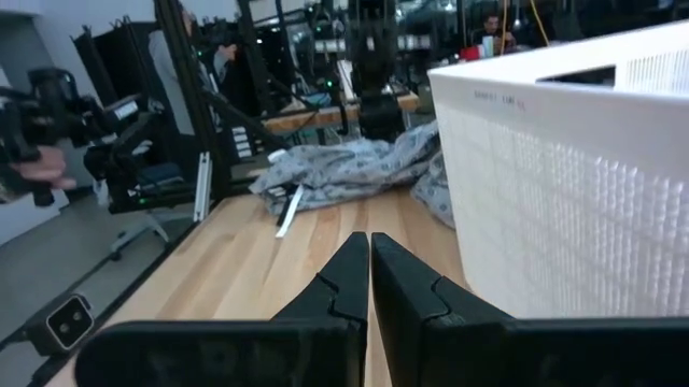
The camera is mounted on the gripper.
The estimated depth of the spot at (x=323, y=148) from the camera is 65.8 centimeters.
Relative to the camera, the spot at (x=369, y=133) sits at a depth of 70.2 centimeters.
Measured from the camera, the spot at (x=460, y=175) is 29.4 centimeters away.
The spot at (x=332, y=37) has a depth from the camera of 53.2 centimeters.
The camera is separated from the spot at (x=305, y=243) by 51.4 centimeters.
